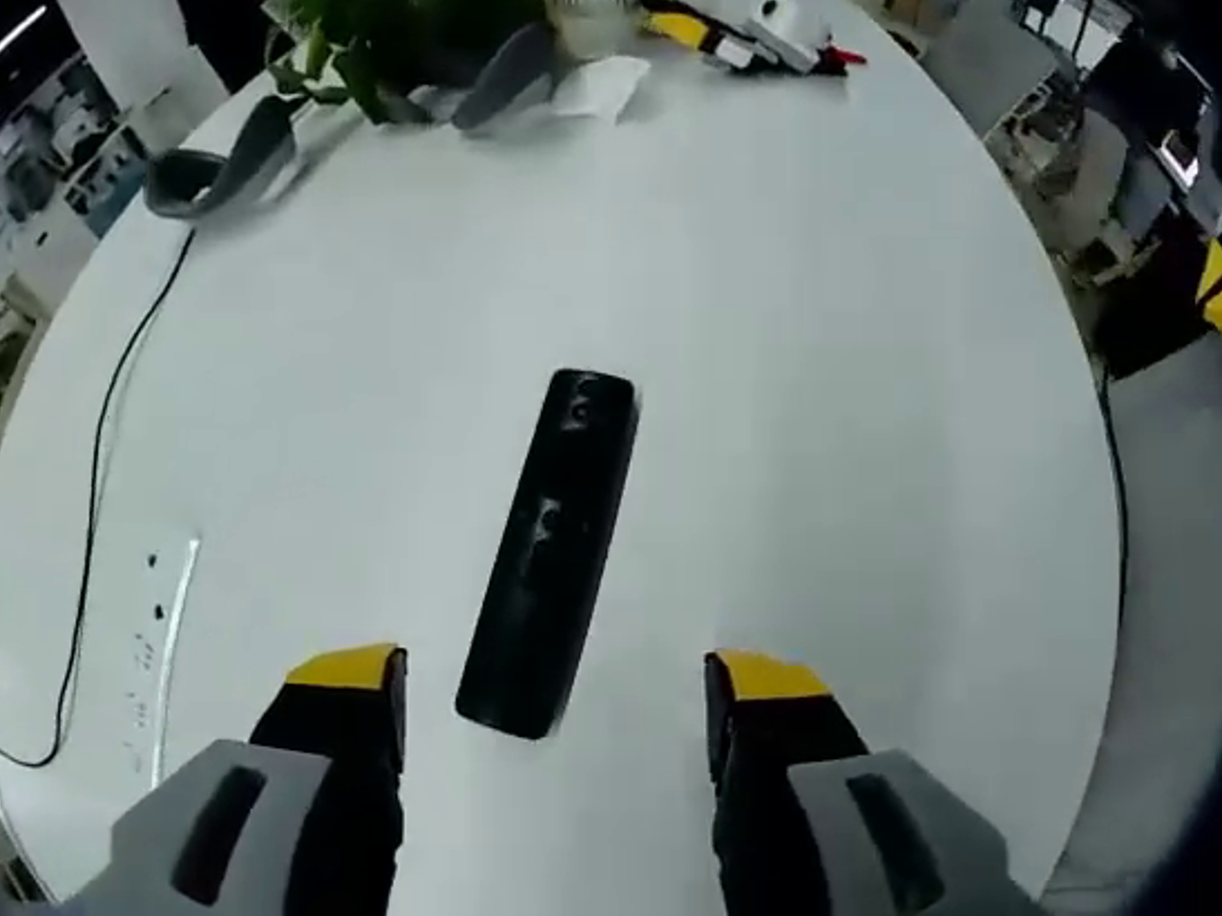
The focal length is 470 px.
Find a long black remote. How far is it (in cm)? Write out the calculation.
Pixel: (548, 548)
Edges: (502, 538), (603, 567)
Size in pixels = sqrt((603 - 502)^2 + (567 - 538)^2) = 105 px
Real size ≈ 4.1 cm
Distance = focal length * real size / size in pixels = 470 * 4.1 / 105 = 18.4 cm
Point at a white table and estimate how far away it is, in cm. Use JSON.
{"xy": [827, 403], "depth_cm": 19.8}
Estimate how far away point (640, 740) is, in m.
0.150
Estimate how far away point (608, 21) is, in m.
0.332
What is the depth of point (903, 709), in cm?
13.4
